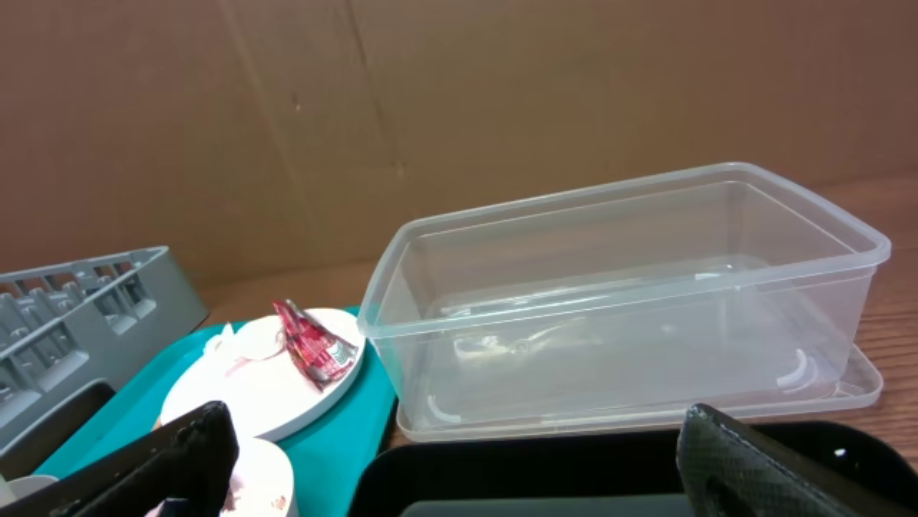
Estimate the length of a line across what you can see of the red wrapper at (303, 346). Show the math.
True size ≈ 4.3 cm
Edges: (293, 362), (320, 324)
Size in the image = √((320 - 293)² + (362 - 324)²) = 47 px
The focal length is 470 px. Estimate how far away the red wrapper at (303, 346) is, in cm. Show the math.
Distance from the camera = focal length × true size / size in the image = 470 × 4.3 / 47 = 43.0 cm
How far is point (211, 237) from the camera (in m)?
0.68
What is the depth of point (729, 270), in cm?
42.5
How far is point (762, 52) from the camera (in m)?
0.50
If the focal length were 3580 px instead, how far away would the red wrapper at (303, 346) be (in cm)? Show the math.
Distance from the camera = focal length × true size / size in the image = 3580 × 4.3 / 47 = 327.5 cm
